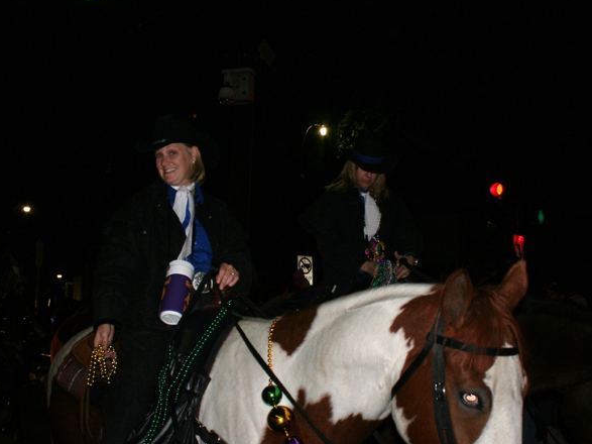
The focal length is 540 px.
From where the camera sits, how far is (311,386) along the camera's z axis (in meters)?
2.36

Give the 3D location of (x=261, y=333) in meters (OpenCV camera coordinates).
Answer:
(-0.17, 0.56, 2.69)

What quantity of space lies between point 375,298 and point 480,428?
0.69 meters

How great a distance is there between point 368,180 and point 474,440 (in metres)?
2.47

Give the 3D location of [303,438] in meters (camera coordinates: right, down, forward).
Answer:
(0.03, 0.95, 2.35)

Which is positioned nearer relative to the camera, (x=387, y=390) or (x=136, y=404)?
(x=387, y=390)

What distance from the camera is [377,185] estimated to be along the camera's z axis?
415 centimetres

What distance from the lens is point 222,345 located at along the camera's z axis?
9.07ft

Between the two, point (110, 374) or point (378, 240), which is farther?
point (378, 240)

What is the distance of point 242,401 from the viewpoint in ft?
8.03

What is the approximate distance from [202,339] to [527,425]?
266 centimetres

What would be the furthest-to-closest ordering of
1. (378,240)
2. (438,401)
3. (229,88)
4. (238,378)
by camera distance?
(229,88), (378,240), (238,378), (438,401)

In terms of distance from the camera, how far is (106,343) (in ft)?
8.92

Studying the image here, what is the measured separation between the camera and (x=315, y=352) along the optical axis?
7.87ft

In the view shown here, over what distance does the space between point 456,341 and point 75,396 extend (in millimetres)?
2434

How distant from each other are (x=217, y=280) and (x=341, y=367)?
95 centimetres

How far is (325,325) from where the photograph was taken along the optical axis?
246 cm

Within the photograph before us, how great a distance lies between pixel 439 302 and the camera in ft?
6.96

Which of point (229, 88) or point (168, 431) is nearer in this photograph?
point (168, 431)

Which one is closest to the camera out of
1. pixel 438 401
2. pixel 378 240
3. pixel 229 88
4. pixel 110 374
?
pixel 438 401

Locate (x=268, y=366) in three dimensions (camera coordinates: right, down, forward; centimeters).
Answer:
(-12, 67, 248)

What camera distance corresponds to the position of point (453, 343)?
6.51ft

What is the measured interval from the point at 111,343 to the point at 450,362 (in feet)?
5.88
